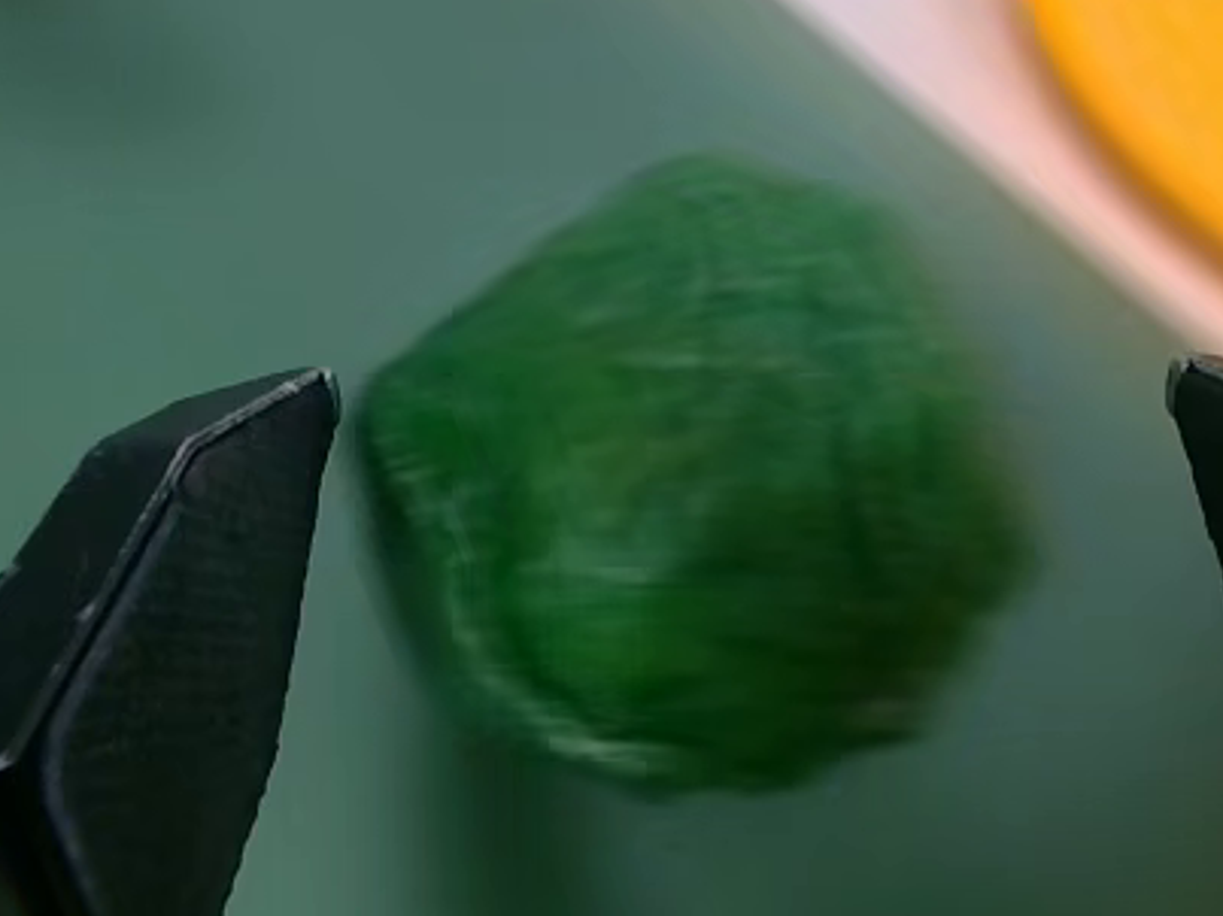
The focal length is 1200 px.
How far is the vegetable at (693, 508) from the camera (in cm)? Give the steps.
True size: about 5.3 cm
Edges: (568, 223), (812, 779)
Size in pixels = sqrt((812 - 568)^2 + (779 - 223)^2) = 607 px
Depth = focal length * true size / size in pixels = 1200 * 5.3 / 607 = 10.5 cm
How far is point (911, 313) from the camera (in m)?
0.10
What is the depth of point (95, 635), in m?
0.06
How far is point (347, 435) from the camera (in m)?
0.14
